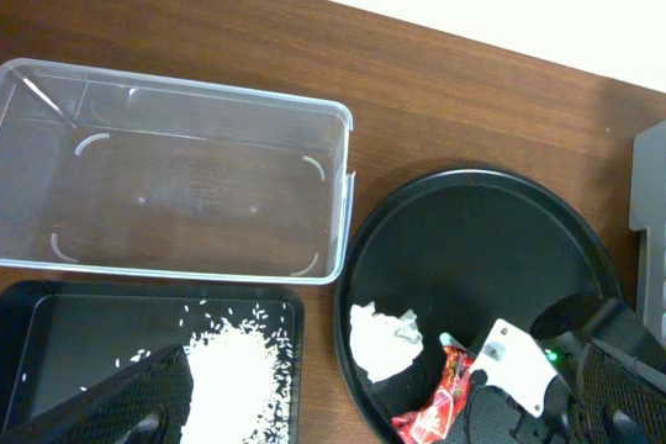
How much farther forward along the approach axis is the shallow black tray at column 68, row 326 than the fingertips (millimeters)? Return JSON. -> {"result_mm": 232}
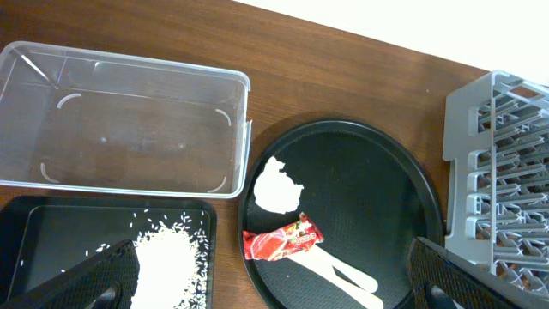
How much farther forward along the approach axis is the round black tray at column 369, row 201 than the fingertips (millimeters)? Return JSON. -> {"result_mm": 344}
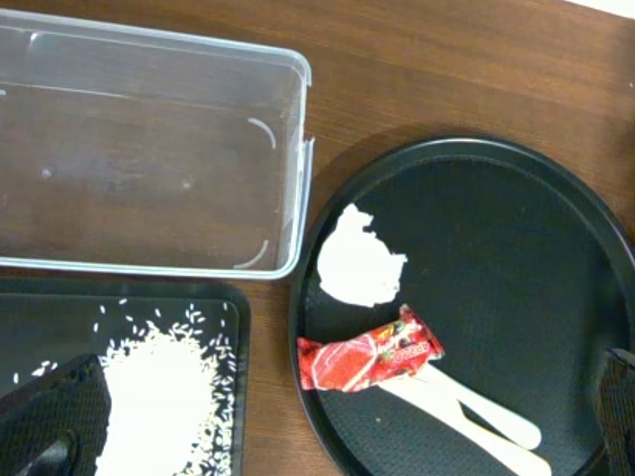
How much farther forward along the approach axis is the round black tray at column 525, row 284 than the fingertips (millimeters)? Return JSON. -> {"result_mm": 344}
